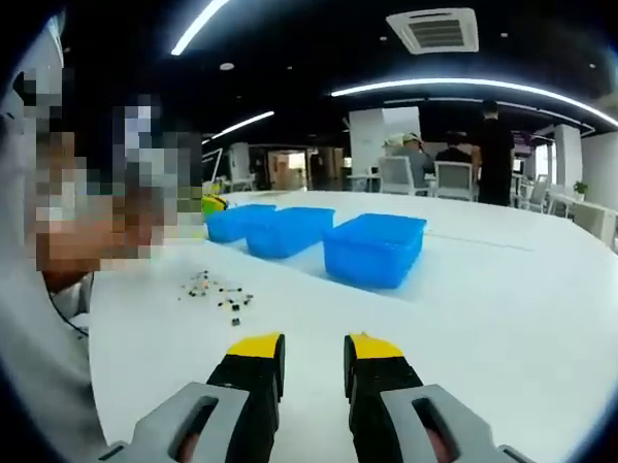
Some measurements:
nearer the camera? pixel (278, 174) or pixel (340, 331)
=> pixel (340, 331)
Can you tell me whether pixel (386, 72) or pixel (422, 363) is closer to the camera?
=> pixel (422, 363)
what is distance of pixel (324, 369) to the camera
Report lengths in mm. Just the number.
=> 143
